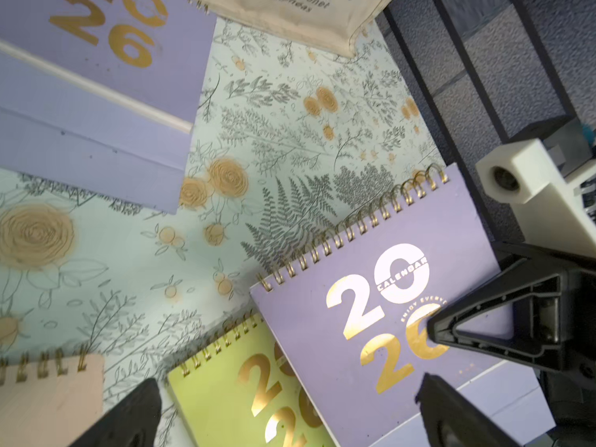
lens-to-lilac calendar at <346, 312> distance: 174 mm.
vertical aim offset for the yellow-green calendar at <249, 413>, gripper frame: 113 mm down.
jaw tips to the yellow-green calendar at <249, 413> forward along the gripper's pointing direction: 60 mm.
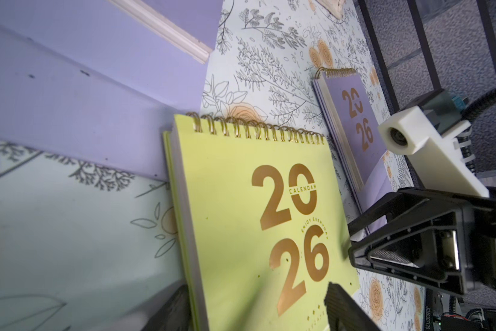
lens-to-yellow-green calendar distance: 119 mm.
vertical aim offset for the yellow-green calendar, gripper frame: 4 mm up.
